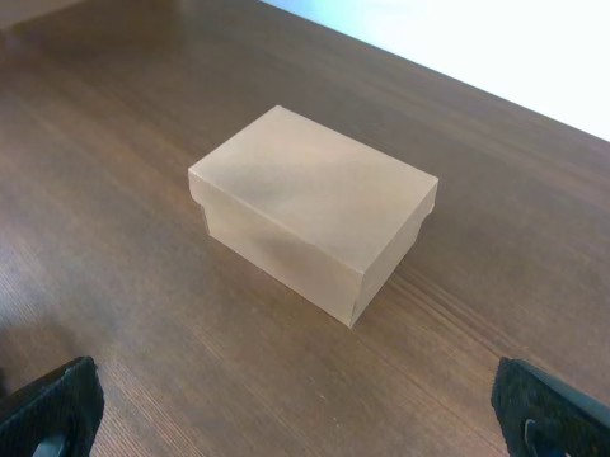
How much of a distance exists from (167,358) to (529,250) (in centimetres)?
40.1

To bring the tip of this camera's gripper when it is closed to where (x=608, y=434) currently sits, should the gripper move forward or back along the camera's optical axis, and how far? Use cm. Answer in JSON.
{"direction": "back", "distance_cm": 3.3}

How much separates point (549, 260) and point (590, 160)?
0.210m

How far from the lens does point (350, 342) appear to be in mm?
392

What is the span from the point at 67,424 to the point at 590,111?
0.724 meters

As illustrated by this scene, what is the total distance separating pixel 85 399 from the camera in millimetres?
87

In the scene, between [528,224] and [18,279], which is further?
[528,224]

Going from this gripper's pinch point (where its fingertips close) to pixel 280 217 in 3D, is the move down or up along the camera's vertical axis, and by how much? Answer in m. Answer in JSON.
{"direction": "up", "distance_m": 0.044}

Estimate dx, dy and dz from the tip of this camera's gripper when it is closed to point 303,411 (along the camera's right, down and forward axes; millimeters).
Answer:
(-1, 122, 256)

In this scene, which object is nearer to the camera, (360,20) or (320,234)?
(320,234)

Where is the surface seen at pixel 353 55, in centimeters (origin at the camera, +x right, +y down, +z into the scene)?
(8.8, -31.4, 74.3)

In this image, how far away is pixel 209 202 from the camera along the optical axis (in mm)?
410

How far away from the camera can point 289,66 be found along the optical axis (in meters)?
0.717

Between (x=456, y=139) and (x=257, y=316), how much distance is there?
0.388 meters

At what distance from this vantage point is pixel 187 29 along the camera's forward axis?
2.625ft

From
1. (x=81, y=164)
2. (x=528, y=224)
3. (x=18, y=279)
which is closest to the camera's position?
(x=18, y=279)

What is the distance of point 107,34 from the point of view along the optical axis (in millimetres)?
784

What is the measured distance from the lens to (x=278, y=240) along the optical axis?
0.376 metres

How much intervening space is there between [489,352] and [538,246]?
0.156 m

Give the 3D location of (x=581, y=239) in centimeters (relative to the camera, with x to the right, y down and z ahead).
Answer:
(32.1, 1.3, 47.7)

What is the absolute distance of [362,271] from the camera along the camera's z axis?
12.73 inches

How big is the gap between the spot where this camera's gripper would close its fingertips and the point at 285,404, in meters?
0.286

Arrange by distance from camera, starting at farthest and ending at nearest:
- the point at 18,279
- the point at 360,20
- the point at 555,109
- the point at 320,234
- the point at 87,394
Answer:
1. the point at 360,20
2. the point at 555,109
3. the point at 18,279
4. the point at 320,234
5. the point at 87,394

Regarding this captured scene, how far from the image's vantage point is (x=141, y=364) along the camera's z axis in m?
0.374

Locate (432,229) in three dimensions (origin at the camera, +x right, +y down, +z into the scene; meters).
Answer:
(0.149, 0.001, 0.484)

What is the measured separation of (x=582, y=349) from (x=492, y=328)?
8.3 centimetres

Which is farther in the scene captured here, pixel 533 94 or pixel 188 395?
pixel 533 94
